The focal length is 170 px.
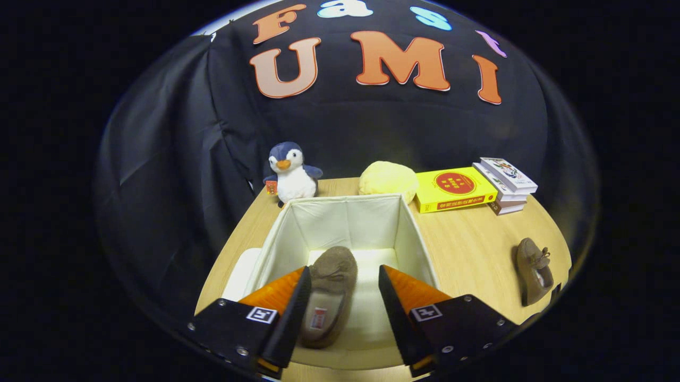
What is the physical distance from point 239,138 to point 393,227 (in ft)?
2.70

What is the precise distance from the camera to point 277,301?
0.289 ft

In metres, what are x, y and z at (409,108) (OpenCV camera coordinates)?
(0.239, -0.381, 0.535)

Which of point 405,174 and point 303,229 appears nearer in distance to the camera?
point 303,229

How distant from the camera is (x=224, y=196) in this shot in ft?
2.50

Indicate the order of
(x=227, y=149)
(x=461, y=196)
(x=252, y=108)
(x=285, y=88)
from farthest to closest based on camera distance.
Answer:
1. (x=227, y=149)
2. (x=252, y=108)
3. (x=285, y=88)
4. (x=461, y=196)

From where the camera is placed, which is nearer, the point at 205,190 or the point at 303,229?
the point at 303,229

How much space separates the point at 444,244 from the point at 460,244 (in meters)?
0.04

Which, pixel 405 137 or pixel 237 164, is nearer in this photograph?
pixel 405 137

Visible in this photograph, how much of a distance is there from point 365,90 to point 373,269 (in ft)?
2.09

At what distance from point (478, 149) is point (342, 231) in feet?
2.39

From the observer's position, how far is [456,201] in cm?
42.4

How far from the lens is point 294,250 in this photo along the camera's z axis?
0.29 meters

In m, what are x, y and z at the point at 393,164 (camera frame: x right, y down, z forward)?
(0.133, -0.105, 0.457)

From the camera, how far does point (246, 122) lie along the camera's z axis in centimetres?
65.1

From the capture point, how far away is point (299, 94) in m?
0.55

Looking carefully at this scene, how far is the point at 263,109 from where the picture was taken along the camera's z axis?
60.4 cm

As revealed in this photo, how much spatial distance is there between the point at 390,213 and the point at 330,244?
14.8 centimetres

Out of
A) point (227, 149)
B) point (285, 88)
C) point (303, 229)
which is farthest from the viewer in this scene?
point (227, 149)

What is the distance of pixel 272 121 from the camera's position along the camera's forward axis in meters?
0.64

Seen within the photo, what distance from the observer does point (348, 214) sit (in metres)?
0.30

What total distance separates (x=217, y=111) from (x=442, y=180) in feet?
3.49

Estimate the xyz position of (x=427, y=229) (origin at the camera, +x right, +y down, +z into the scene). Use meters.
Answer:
(0.211, 0.093, 0.408)
